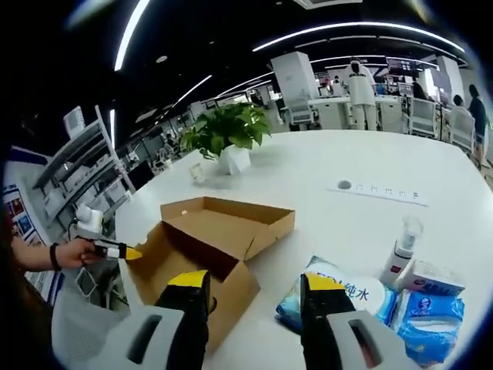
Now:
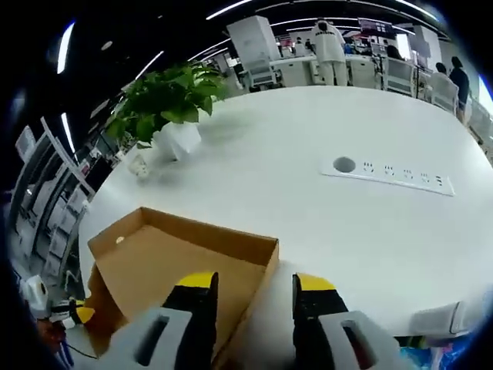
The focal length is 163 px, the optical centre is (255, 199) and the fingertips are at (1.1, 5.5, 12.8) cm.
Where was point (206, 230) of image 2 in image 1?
[248, 207]
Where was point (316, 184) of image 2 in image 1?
[322, 195]
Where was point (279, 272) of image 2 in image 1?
[293, 234]
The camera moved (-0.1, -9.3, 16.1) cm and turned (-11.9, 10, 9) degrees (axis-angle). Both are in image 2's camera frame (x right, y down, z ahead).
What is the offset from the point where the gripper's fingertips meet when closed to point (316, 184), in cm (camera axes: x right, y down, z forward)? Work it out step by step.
Match in image 1: (322, 195)
Lens distortion: small
Corrected for the turn = (322, 195) rotated by (11.9, -10, -9) degrees = (288, 153)
Parallax in y = 153 - 184 = -31 px
Pixels from centre = 153 - 199 = -46 px
Depth = (focal length * move down - pixels from centre * move ahead) / parallax = (163 * (-9.3) - (-46) * 16.1) / (-31) = (-1515.9 - (-740.6)) / (-31) = -775.3 / (-31) = 25.0 cm
Right of the camera: about 9.9 cm
Down from the camera: about -2.3 cm
Offset = (right, down, depth) - fingertips = (9.9, -2.3, 25.0) - (1.1, 5.5, 12.8) = (8.8, -7.8, 12.2) cm
Between the fingers? no
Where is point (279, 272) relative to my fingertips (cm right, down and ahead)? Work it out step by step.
Match in image 1: (293, 234)
Lens distortion: small
Corrected for the turn = (293, 234) rotated by (11.9, -10, -9) degrees = (266, 195)
Parallax in y = 195 - 272 = -77 px
Pixels from centre = 195 - 199 = -4 px
Depth = (focal length * move down - pixels from centre * move ahead) / parallax = (163 * (-9.3) - (-4) * 16.1) / (-77) = (-1515.9 - (-64.4)) / (-77) = -1451.5 / (-77) = 18.9 cm
Right of the camera: about 3.0 cm
Down from the camera: about 9.2 cm
Offset = (right, down, depth) - fingertips = (3.0, 9.2, 18.9) - (1.1, 5.5, 12.8) = (1.9, 3.7, 6.1) cm
Between the fingers? no
